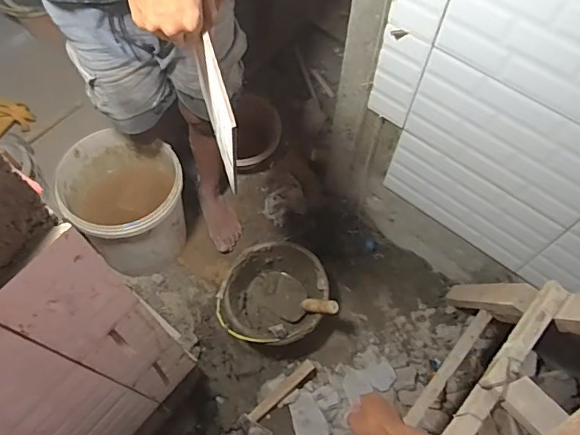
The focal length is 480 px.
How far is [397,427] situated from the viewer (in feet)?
2.16

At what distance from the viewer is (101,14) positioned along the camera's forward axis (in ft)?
2.57

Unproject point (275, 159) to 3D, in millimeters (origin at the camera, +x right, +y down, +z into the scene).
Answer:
(-53, -203, 1696)

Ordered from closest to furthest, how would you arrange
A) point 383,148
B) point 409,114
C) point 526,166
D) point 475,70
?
point 475,70 < point 526,166 < point 409,114 < point 383,148

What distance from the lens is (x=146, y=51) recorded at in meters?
0.91

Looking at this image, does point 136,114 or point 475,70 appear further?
point 136,114

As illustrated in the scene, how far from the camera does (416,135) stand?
1.14m

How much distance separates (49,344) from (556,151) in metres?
0.90

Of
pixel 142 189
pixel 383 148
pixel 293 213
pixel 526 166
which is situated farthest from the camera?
pixel 293 213

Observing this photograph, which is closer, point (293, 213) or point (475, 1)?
point (475, 1)

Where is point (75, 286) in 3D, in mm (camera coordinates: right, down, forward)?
(-246, 80, 540)

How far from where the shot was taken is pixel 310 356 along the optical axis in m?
1.45

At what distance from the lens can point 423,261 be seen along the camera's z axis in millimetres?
1620

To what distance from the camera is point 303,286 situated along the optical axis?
1.49 meters

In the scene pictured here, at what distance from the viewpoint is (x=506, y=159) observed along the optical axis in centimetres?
102.5

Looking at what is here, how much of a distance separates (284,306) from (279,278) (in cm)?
10.0

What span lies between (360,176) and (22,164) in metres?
1.02

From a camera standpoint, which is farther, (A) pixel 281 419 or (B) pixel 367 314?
(B) pixel 367 314

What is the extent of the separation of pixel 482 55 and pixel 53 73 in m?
1.69

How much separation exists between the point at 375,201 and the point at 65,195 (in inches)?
35.30

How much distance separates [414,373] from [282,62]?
1.25 meters

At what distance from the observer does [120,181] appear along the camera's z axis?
4.579 feet

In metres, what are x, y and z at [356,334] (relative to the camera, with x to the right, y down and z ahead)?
(0.206, 0.363, 1.504)
